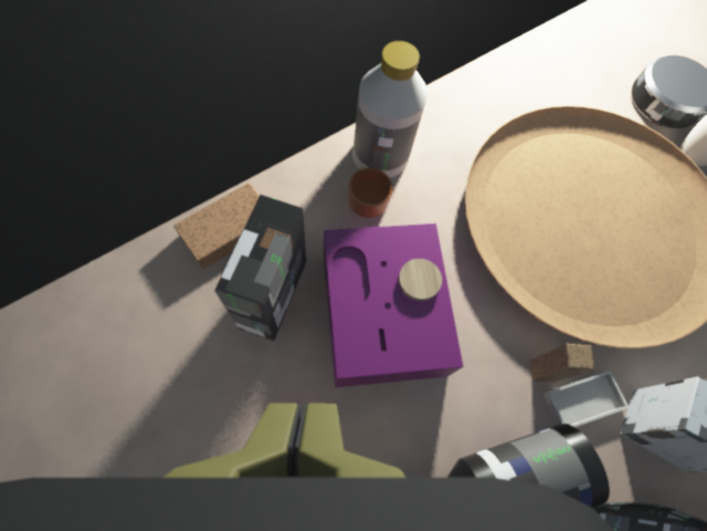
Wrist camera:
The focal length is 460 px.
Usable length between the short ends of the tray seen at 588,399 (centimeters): 6.0 cm
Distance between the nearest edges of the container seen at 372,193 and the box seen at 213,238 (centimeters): 7.6 cm
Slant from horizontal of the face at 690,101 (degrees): 1°
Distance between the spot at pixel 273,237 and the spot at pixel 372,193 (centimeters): 16.7 cm
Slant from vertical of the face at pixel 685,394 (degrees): 0°
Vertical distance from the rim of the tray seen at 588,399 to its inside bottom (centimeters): 0.8 cm
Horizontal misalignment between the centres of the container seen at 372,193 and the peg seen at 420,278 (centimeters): 11.4 cm
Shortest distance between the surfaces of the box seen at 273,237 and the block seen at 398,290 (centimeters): 1.7 cm
